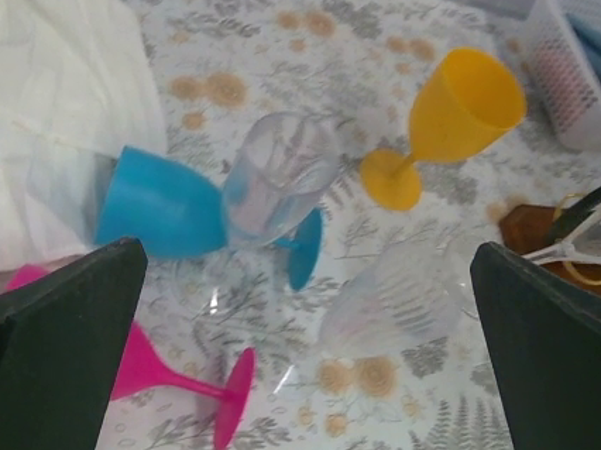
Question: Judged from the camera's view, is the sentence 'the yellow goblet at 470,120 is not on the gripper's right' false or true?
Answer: False.

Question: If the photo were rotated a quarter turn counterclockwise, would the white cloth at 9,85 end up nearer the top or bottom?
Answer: Bottom.

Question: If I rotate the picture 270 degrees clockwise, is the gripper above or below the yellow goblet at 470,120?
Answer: Below.

